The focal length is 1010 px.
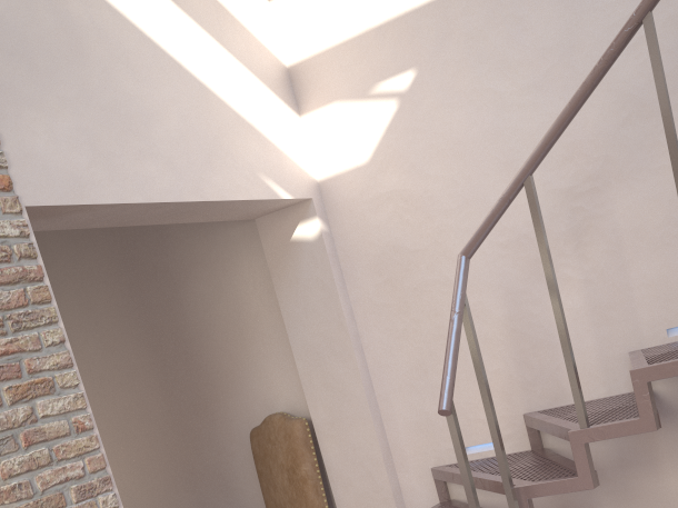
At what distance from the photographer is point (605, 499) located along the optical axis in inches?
185

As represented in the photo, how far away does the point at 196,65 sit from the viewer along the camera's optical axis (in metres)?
4.94

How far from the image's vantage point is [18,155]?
396 cm

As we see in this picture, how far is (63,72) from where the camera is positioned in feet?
14.0

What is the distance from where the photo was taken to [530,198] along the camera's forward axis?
3866 millimetres

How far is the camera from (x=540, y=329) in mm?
4839

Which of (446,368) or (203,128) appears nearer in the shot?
(446,368)

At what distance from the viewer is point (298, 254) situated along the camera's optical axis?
5473 mm

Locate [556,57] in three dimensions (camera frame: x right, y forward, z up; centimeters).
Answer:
(96, 474, 84)

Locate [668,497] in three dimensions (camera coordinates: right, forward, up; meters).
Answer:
(1.54, 4.52, -1.10)

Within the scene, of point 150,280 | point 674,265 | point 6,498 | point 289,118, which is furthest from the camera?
point 150,280

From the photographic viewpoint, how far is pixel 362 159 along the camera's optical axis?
5.32 metres

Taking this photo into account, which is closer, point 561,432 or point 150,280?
point 561,432

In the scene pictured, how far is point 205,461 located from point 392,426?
4.49ft

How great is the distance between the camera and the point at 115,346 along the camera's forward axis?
6.39 metres

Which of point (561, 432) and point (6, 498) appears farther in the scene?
point (561, 432)

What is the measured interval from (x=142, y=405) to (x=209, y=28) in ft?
7.65

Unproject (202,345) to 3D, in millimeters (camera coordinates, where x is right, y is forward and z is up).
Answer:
(-786, 6004, -524)

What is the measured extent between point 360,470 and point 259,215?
1.42 meters

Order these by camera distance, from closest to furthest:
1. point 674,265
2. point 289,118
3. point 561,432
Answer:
point 561,432
point 674,265
point 289,118

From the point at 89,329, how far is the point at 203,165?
2.13 meters

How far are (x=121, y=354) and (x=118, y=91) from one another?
2.29 m

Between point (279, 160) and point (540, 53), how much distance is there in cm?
134
